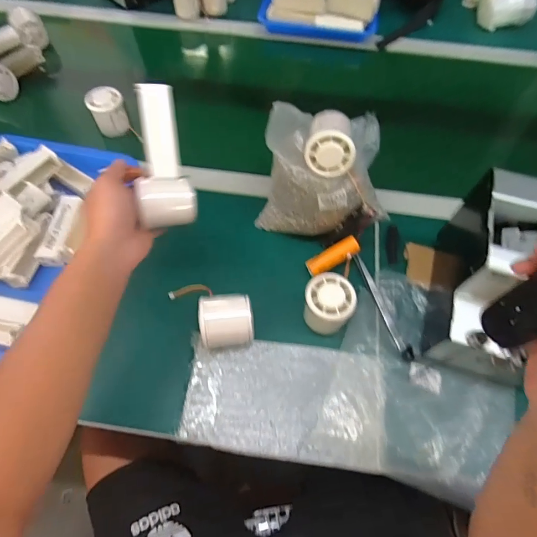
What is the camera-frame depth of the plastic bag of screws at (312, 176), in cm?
48.7
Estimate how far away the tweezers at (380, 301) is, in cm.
47.4
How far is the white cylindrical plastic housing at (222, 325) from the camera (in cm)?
43.6
